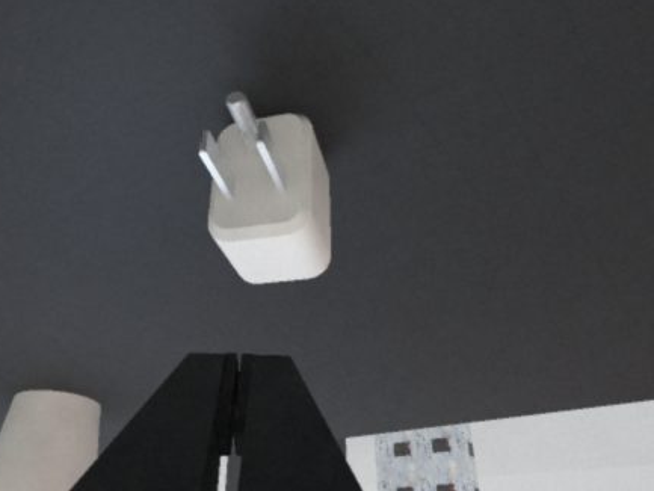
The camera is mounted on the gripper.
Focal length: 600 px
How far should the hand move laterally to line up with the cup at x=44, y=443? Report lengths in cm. Left: 13 centimeters
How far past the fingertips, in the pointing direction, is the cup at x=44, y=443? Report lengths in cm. 11 centimeters
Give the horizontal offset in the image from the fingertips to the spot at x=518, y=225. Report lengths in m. Right: 0.08 meters
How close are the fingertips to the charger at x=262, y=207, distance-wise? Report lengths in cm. 4 centimeters
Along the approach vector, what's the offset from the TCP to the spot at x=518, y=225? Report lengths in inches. 3 inches
